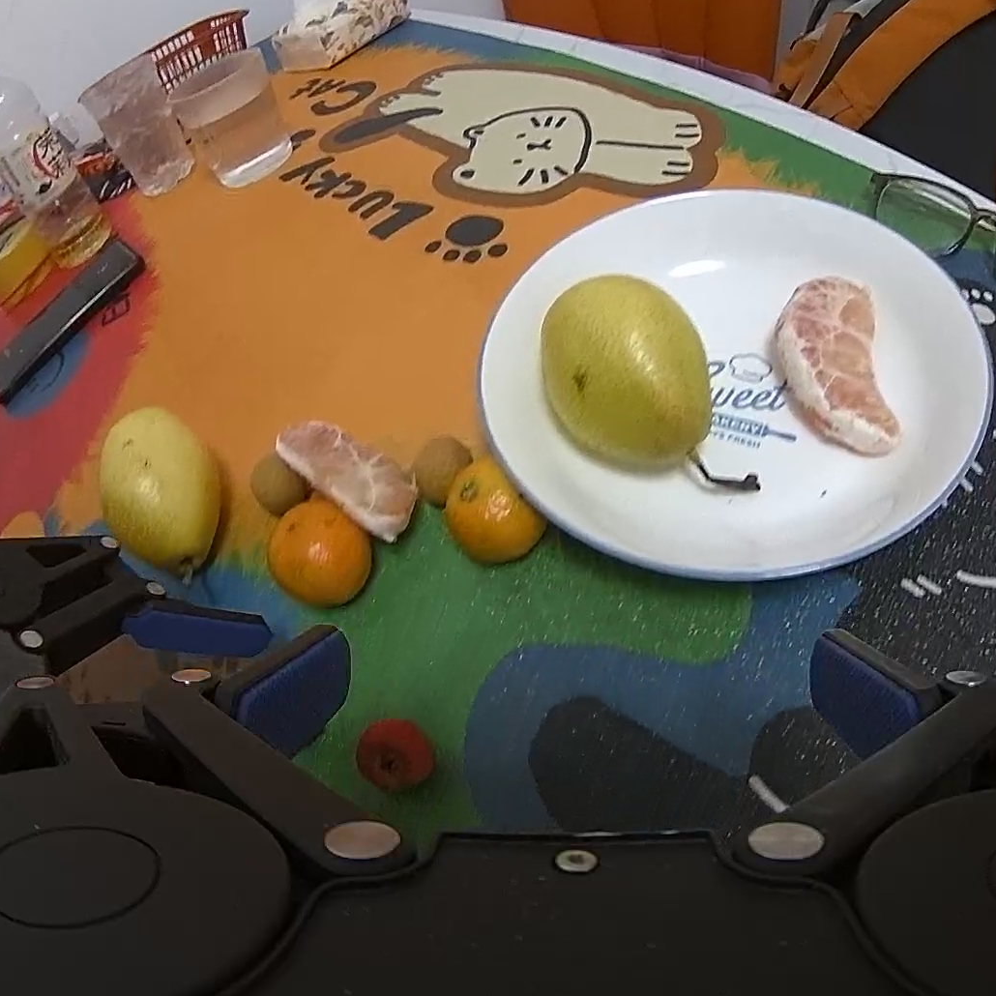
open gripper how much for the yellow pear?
Around 6.3 cm across.
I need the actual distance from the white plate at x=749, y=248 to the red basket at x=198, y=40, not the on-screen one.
Around 82.9 cm.
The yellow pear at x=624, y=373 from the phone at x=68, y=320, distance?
Straight line: 46.0 cm.
